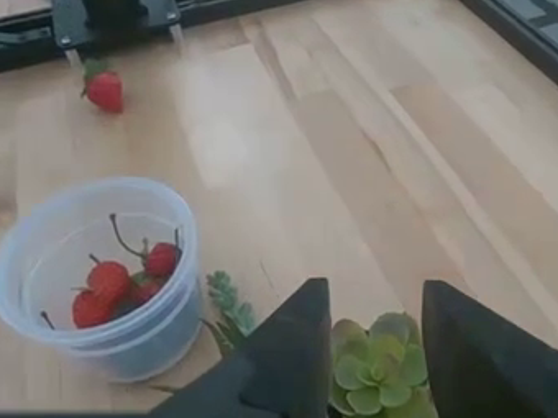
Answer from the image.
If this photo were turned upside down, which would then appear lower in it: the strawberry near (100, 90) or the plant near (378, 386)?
the strawberry

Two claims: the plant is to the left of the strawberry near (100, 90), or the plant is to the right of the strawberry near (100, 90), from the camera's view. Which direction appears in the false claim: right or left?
left

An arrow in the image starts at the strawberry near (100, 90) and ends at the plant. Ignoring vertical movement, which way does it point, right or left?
right

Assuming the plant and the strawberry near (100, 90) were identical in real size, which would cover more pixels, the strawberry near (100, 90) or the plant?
the plant

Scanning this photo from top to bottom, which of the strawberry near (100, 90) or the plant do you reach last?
the plant

